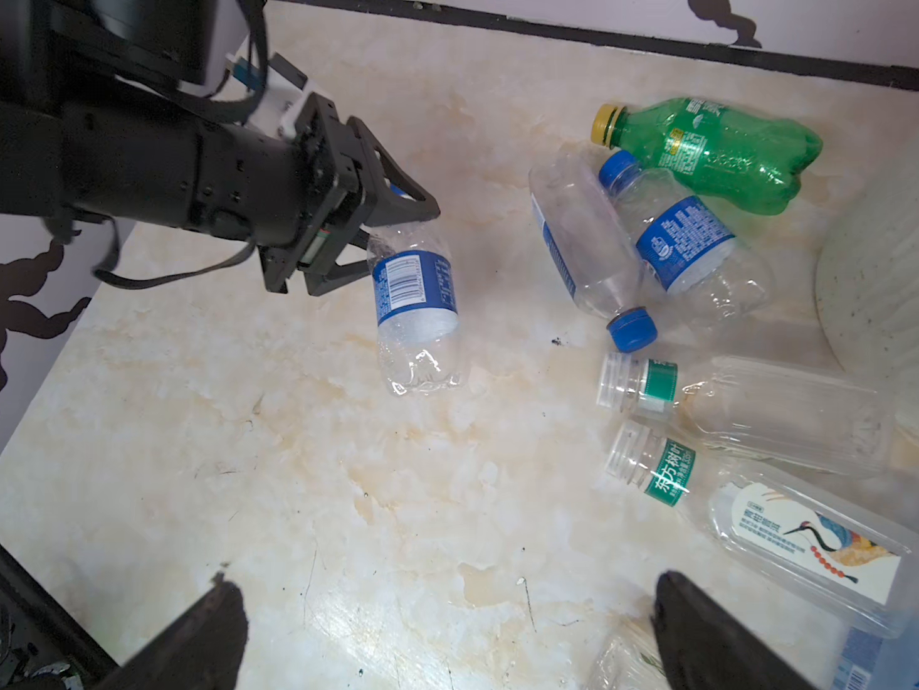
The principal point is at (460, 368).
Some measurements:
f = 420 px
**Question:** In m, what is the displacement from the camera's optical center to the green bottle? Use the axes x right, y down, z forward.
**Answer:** (0.217, -0.138, 0.313)

